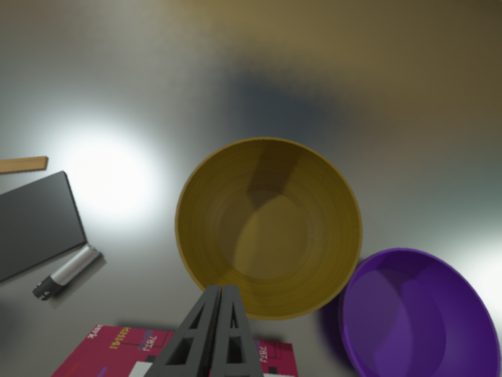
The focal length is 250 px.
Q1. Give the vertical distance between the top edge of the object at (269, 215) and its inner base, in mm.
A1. 52

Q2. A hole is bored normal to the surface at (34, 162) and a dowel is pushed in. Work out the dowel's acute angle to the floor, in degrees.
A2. 90

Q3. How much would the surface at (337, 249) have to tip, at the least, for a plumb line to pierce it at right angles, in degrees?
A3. 64

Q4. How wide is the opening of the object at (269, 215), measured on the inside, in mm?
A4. 137

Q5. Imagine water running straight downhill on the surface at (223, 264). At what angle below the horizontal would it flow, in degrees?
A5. 46

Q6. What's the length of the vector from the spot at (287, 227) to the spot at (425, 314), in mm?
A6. 137

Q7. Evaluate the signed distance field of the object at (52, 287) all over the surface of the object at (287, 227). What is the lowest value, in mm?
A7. 86

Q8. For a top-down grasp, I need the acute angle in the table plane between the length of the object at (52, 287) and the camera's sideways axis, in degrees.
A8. 48

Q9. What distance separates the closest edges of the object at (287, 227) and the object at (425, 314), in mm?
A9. 9

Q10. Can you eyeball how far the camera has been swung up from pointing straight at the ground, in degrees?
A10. 24

